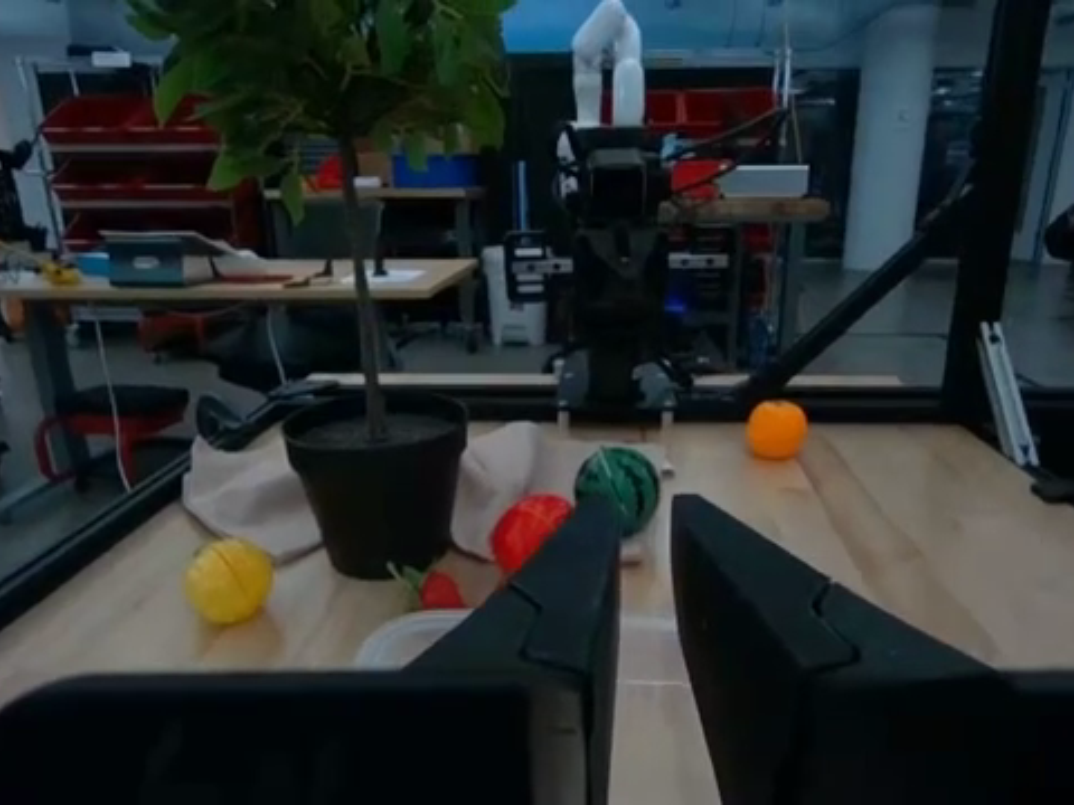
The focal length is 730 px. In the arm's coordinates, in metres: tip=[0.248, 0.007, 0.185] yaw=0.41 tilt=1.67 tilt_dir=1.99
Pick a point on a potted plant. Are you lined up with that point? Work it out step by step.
Potted plant: at (347, 70)
Going straight down, the gripper lands: below the image
Gap right in the image ≈ -0.136 m
Gap up in the image ≈ 0.309 m
Image right, in the arm's axes = (cos(yaw), sin(yaw)) = (cos(0.41), sin(0.41)) = (0.917, 0.399)
Image up, in the arm's axes = (-sin(yaw), cos(yaw)) = (-0.399, 0.917)
Move = gap right · image right + gap up · image up = -0.136 · (0.917, 0.399) + 0.309 · (-0.399, 0.917) = (-0.248, 0.229) m
Goal = tip + move = (0.248, 0.007) + (-0.248, 0.229) = (0.000, 0.236) m
Distance to move = √((-0.248)² + 0.229²) = 0.338 m
Lined up (within 0.02 m)? 0.338 ≥ 0.02, so no
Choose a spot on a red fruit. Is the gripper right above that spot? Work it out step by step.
Red fruit: at (538, 513)
Going straight down, the gripper lands: below the image
Gap right in the image ≈ -0.035 m
Gap up in the image ≈ 0.321 m
Image right, in the arm's axes = (cos(yaw), sin(yaw)) = (cos(0.41), sin(0.41)) = (0.917, 0.399)
Image up, in the arm's axes = (-sin(yaw), cos(yaw)) = (-0.399, 0.917)
Move = gap right · image right + gap up · image up = -0.035 · (0.917, 0.399) + 0.321 · (-0.399, 0.917) = (-0.160, 0.280) m
Goal = tip + move = (0.248, 0.007) + (-0.160, 0.280) = (0.088, 0.287) m
Distance to move = √((-0.160)² + 0.280²) = 0.322 m
Lined up (within 0.02 m)? 0.322 ≥ 0.02, so no
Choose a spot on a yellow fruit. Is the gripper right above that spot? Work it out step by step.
Yellow fruit: at (229, 571)
Going straight down, the gripper lands: below the image
Gap right in the image ≈ -0.211 m
Gap up in the image ≈ 0.276 m
Image right, in the arm's axes = (cos(yaw), sin(yaw)) = (cos(0.41), sin(0.41)) = (0.917, 0.399)
Image up, in the arm's axes = (-sin(yaw), cos(yaw)) = (-0.399, 0.917)
Move = gap right · image right + gap up · image up = -0.211 · (0.917, 0.399) + 0.276 · (-0.399, 0.917) = (-0.304, 0.169) m
Goal = tip + move = (0.248, 0.007) + (-0.304, 0.169) = (-0.056, 0.176) m
Distance to move = √((-0.304)² + 0.169²) = 0.348 m
Lined up (within 0.02 m)? 0.348 ≥ 0.02, so no
